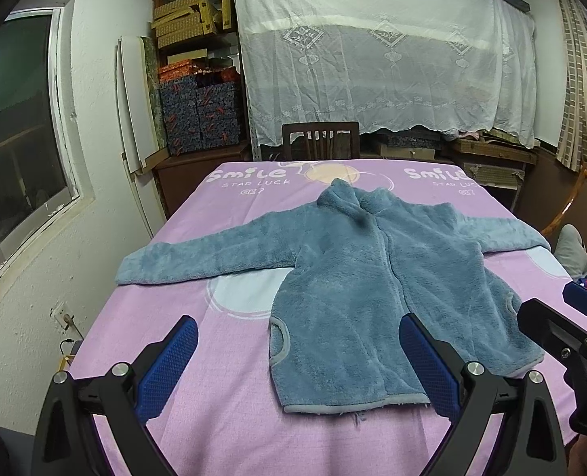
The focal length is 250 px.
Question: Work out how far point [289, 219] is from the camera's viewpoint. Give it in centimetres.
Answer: approx. 43.9 centimetres

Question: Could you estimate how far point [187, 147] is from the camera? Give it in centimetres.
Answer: approx. 136.7 centimetres

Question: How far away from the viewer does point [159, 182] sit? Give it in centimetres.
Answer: approx. 135.5 centimetres

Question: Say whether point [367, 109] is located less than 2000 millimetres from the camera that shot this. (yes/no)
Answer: yes

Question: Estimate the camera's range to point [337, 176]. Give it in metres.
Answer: approx. 0.656 metres

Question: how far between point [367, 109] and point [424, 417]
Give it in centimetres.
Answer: approx. 124.8 centimetres

